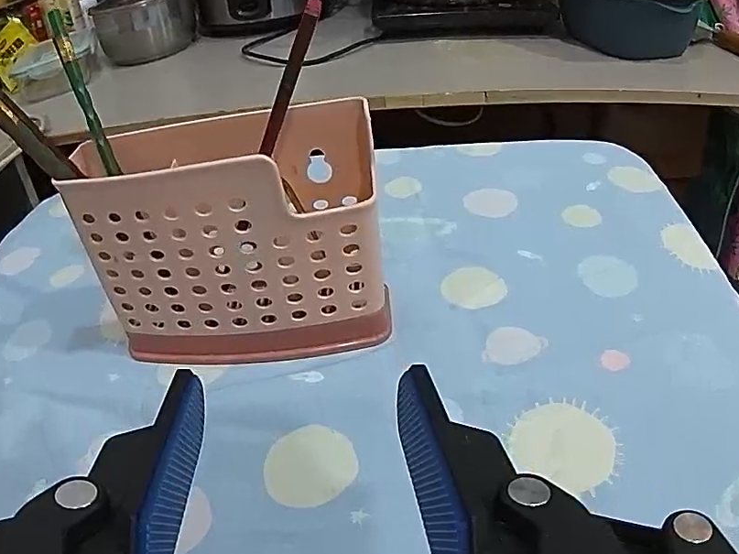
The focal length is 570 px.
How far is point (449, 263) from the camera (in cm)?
41.8
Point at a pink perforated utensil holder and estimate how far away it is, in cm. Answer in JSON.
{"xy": [212, 272], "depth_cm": 33.4}
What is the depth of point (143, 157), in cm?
35.9
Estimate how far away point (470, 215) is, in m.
0.463
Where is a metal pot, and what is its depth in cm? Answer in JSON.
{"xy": [141, 25], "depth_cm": 86.1}
